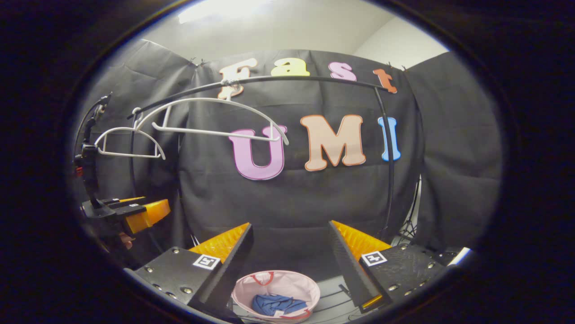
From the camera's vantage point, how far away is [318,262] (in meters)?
0.701

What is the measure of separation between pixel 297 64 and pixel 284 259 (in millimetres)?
1398

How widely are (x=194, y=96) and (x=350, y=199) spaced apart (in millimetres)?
1080

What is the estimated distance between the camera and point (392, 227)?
699mm

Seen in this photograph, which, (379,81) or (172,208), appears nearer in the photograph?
(172,208)

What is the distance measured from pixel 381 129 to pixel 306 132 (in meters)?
0.460

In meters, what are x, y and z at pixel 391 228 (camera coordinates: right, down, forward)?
(0.706, 0.492, 0.699)

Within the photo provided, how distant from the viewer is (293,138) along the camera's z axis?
70.8 cm

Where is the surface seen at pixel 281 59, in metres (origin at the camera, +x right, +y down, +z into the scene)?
(-0.046, -0.813, 0.717)

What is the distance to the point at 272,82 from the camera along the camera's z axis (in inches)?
27.79

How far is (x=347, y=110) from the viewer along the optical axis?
699 mm

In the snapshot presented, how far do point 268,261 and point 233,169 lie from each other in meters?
0.663

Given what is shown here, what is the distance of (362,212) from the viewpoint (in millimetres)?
699

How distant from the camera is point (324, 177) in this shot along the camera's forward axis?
0.715 m

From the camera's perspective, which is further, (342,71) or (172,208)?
(342,71)

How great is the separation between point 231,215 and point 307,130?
2.156ft

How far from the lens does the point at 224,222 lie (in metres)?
0.682

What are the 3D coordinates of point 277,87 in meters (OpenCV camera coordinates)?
(-0.061, -0.496, 0.704)

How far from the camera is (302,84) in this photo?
704 millimetres

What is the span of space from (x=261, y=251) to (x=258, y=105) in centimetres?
94.3
